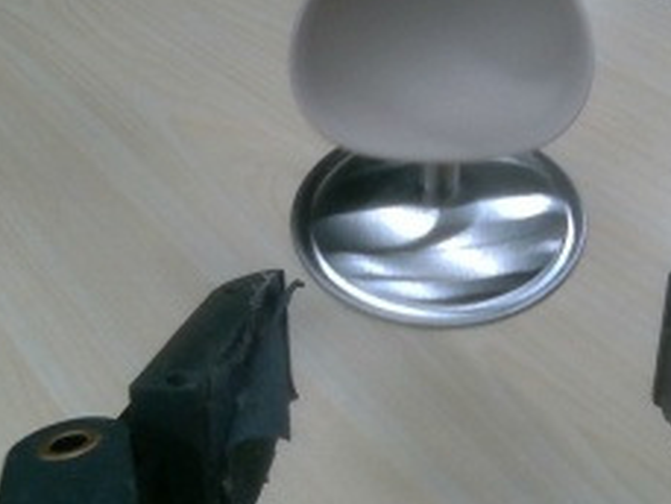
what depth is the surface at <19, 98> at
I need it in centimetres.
That's 43.1 centimetres.

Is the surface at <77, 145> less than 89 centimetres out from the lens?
yes

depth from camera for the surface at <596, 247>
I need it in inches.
Around 11.8 inches.

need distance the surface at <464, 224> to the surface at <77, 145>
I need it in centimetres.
My estimate is 23.2 centimetres.

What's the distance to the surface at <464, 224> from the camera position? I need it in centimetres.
Depth: 30.8 centimetres.

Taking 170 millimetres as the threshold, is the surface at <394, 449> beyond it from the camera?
yes

